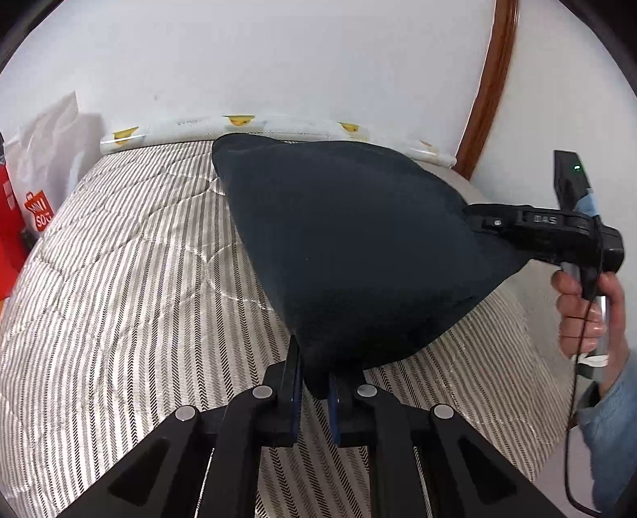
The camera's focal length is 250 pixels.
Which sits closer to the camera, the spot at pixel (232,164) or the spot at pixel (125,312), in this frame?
the spot at pixel (125,312)
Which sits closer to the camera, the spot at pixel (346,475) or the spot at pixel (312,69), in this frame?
the spot at pixel (346,475)
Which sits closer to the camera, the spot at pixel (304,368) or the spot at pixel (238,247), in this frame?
the spot at pixel (304,368)
